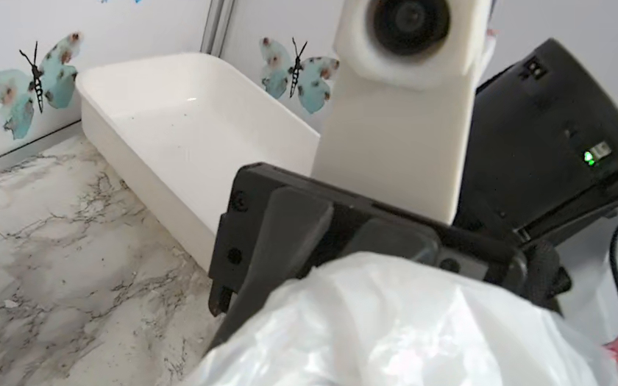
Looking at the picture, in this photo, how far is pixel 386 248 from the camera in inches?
5.71

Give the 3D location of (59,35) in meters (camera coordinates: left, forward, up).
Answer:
(0.293, 0.548, 0.175)

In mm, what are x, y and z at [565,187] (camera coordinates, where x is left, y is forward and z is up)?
(-87, 207, 0)

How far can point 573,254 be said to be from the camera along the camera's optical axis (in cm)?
22.8

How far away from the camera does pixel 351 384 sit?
0.347ft

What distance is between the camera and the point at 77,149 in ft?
1.86

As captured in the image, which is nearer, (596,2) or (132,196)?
(132,196)

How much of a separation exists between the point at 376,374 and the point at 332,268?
1.07 inches

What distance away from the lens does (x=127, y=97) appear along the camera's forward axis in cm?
62.8

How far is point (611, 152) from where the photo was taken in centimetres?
20.3

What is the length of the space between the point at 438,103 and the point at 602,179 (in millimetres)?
97

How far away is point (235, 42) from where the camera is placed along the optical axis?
2.898ft

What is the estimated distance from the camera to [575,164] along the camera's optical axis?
206mm

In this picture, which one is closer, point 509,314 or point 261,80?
point 509,314

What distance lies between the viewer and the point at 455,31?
0.12m

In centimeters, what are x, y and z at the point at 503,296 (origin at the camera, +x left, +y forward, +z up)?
(-4.1, 12.5, -2.3)

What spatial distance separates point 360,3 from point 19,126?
1.806ft

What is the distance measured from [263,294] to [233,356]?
33 mm

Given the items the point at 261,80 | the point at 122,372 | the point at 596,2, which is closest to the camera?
the point at 122,372

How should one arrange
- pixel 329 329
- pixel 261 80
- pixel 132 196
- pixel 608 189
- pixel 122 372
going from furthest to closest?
pixel 261 80, pixel 132 196, pixel 122 372, pixel 608 189, pixel 329 329

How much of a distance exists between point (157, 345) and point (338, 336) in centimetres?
35.0

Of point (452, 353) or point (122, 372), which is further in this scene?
point (122, 372)

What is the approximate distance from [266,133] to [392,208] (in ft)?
1.75
